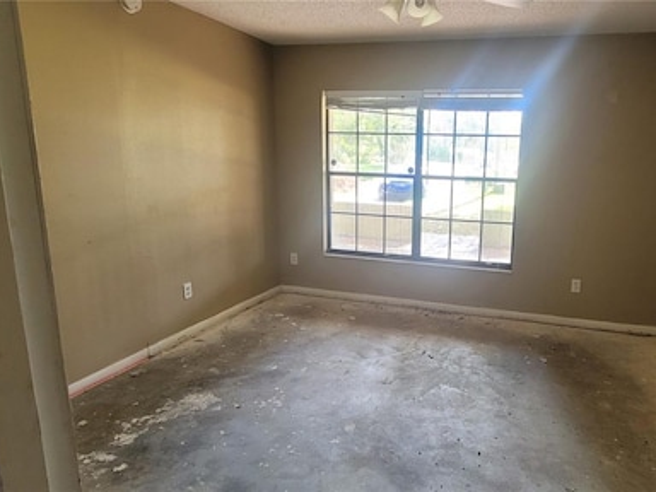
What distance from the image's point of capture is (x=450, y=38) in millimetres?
3546

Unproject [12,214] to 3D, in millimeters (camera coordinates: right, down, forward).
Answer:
(-285, -29, 499)

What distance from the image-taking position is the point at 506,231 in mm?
3748

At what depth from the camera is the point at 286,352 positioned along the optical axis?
3.32 meters

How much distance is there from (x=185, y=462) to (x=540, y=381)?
6.42ft

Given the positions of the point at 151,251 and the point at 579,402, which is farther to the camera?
the point at 151,251

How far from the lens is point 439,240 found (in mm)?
4039

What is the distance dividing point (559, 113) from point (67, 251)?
3.30 metres

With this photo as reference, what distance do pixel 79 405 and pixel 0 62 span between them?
265cm

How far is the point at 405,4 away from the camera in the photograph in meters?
2.32

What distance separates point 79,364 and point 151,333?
52 cm

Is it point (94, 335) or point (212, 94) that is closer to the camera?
point (94, 335)

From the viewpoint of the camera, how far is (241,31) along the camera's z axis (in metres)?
3.86

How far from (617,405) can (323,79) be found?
330 centimetres

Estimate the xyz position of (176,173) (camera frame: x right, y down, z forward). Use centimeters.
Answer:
(-98, -49, 343)

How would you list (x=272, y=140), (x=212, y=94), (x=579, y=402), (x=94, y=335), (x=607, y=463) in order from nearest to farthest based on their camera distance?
1. (x=607, y=463)
2. (x=579, y=402)
3. (x=94, y=335)
4. (x=212, y=94)
5. (x=272, y=140)

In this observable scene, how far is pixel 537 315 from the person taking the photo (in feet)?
12.1

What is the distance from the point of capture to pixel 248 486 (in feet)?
6.66

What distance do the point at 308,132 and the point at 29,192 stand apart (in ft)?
12.7

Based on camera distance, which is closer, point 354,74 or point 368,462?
point 368,462

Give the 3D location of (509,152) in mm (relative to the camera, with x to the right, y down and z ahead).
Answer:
(1450, -743, 3600)

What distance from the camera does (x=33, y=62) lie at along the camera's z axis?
2518 millimetres

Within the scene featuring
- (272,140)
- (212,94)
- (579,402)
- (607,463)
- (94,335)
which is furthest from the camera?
(272,140)
